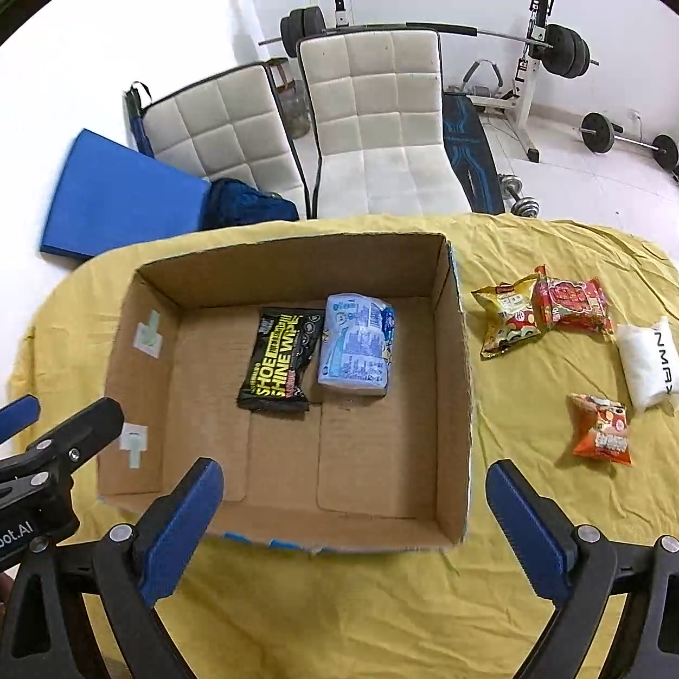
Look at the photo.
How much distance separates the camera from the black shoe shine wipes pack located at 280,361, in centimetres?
about 34.5cm
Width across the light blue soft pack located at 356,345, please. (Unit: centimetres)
about 7.1cm
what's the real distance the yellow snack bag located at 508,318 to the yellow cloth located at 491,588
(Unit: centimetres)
about 28.4cm
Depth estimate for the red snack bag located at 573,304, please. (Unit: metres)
about 0.328m
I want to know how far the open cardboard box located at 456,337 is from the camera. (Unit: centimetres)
about 25.8cm
